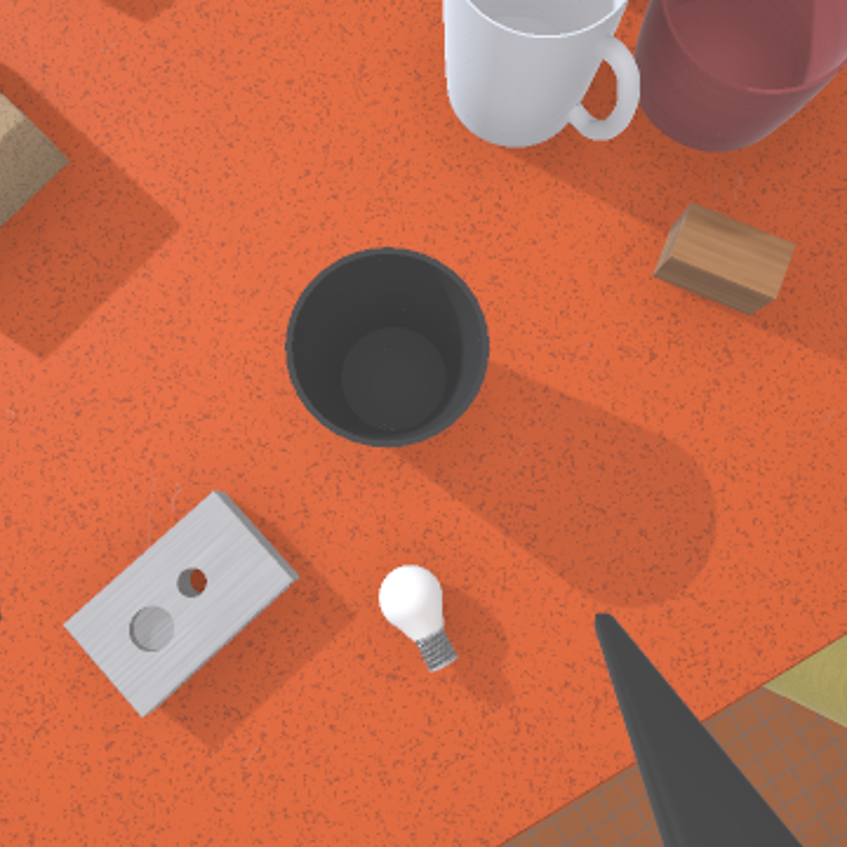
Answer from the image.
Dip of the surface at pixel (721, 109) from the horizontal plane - 88 deg
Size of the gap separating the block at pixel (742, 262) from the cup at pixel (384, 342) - 12 centimetres
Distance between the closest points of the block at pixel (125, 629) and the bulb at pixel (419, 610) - 4 centimetres
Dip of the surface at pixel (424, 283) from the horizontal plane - 80 deg
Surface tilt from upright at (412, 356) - 90 deg
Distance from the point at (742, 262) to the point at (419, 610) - 24 centimetres
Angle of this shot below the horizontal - 83 deg
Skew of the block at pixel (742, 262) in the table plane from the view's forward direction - 70 deg
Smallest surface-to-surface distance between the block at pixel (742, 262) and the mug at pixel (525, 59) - 5 centimetres
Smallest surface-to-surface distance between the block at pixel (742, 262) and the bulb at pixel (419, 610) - 20 centimetres
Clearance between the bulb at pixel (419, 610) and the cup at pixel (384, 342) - 6 centimetres
